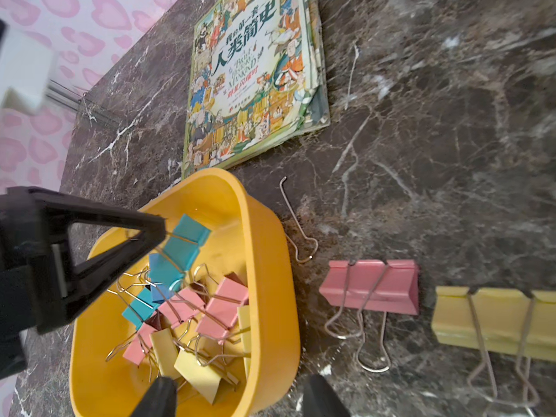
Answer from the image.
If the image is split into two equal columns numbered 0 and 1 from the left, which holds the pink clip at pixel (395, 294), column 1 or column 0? Column 1.
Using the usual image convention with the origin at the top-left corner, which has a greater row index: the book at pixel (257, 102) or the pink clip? The pink clip.
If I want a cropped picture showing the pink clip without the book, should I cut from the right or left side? Left.
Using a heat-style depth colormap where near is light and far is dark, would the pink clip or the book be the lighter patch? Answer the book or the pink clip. The pink clip.
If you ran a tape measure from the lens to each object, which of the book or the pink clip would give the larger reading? The book.
